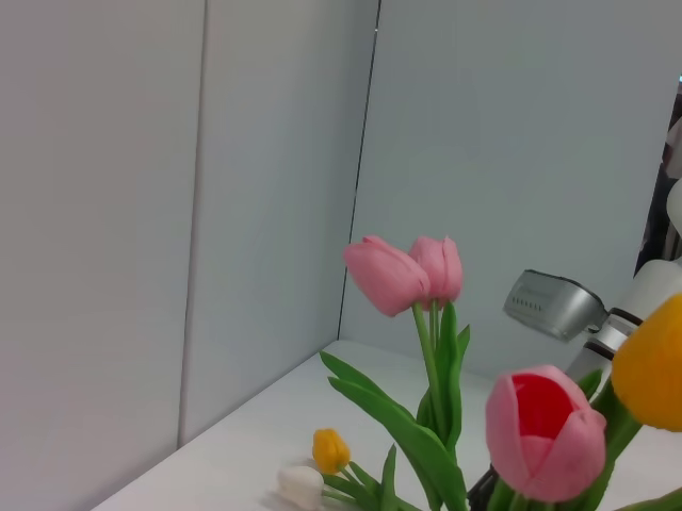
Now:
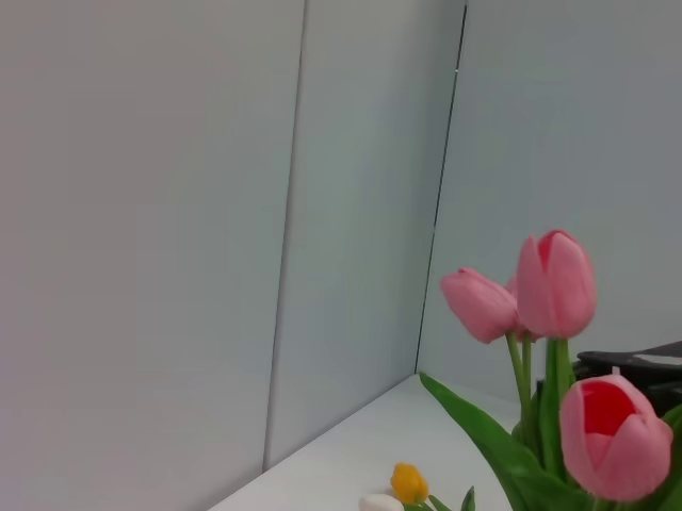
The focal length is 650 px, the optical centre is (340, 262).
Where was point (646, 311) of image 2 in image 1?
[560, 272]
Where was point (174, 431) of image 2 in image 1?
[73, 413]
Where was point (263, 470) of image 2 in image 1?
[178, 445]
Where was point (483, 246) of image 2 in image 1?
[404, 209]
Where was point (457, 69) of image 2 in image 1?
[377, 29]
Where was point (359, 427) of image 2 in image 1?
[280, 396]
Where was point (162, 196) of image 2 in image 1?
[47, 156]
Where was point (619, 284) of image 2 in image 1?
[536, 246]
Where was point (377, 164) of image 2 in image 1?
[295, 124]
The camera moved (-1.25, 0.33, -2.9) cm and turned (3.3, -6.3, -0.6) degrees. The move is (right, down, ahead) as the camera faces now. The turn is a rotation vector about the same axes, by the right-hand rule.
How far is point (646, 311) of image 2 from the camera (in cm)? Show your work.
Match in image 1: (560, 272)
Lens distortion: small
Corrected for the turn = (560, 272) rotated by (-3.3, 6.3, 0.6) degrees = (644, 314)
Shift in y = 314 − 311 = 3 px, too small to triangulate
Estimated depth ≈ 94.3 cm
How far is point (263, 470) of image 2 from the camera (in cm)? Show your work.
Match in image 1: (178, 445)
Lens distortion: small
Corrected for the turn = (178, 445) rotated by (-3.3, 6.3, 0.6) degrees = (248, 480)
Shift in x = 248 − 263 = -15 px
Pixels from centre = 248 − 340 = -92 px
Depth = (focal length × move right − pixels from centre × move ahead) / shift = (650 × (-1.25) − (-92) × (-2.9)) / (-15) = (-812.5 − 266.8) / (-15) = -1079.3 / (-15) = 72.0 cm
